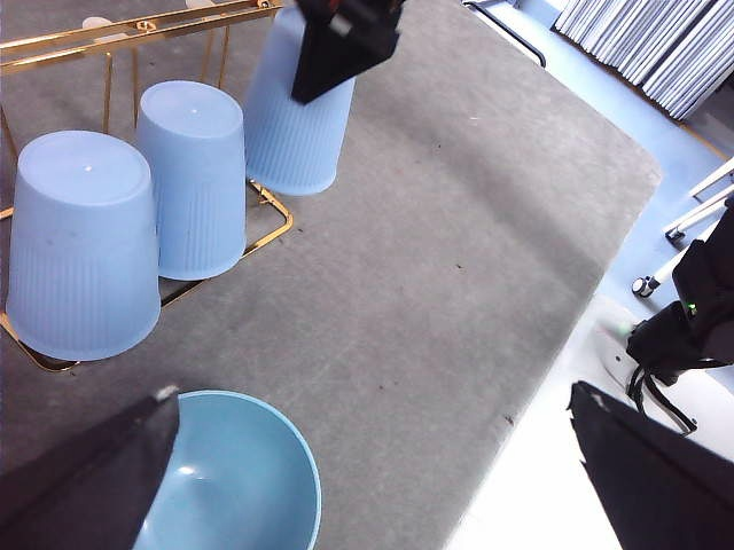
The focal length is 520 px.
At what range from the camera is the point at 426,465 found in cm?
39.0

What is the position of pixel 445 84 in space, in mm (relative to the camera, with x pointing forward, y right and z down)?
(744, 100, -273)

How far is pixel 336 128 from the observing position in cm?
37.0

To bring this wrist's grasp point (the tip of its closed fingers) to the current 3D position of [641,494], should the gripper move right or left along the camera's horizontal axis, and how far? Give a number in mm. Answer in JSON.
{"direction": "right", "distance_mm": 46}

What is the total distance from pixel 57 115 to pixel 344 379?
0.337 m

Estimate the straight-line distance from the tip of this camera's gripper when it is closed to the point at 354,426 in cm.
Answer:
27.8

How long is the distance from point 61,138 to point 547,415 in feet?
1.362

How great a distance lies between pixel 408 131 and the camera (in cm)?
64.1

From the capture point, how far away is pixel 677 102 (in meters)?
3.098

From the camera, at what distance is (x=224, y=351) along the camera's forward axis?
384 mm

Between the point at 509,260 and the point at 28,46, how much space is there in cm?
45.7

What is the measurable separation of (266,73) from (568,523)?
0.397 meters

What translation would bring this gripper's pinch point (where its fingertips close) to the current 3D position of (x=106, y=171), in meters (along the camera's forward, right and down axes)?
(0.130, -0.131, -0.080)

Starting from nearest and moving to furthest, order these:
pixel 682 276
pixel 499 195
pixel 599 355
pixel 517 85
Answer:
pixel 682 276 → pixel 599 355 → pixel 499 195 → pixel 517 85

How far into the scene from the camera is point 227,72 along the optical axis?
576 mm

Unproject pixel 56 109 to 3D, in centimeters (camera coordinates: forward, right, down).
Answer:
(45.6, -27.8, -14.5)

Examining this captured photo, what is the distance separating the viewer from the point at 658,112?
3.100 metres

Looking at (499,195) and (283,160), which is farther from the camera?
(499,195)

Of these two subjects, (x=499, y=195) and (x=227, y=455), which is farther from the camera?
(x=499, y=195)

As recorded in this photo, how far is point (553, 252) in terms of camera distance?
60.5cm

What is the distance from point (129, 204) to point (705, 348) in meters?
0.471

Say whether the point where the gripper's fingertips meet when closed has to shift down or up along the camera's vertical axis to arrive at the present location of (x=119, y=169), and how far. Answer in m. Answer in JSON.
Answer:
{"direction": "up", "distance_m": 0.082}

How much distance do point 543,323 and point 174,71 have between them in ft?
1.506

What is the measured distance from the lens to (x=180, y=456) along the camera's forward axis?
1.041 ft

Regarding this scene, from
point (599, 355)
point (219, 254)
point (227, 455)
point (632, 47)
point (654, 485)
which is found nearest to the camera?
point (654, 485)

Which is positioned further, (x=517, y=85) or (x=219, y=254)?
(x=517, y=85)

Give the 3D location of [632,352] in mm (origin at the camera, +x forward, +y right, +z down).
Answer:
(541, 265, 80)
